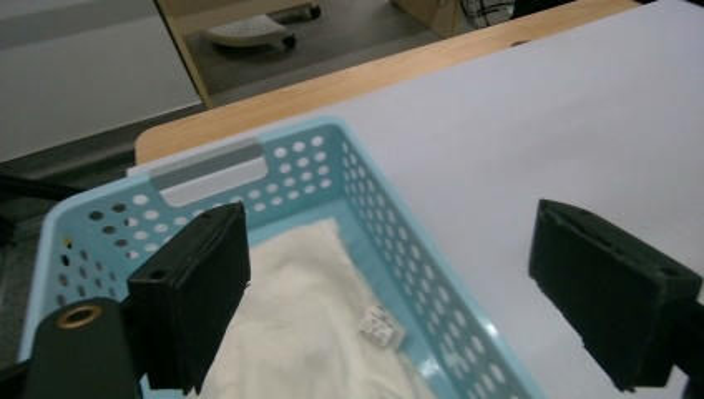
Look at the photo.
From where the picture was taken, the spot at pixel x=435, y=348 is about 23.5 cm away.
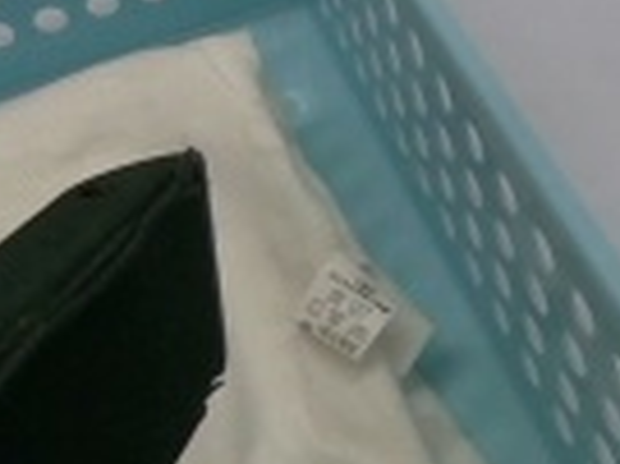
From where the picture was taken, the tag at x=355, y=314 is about 22.7 cm away.
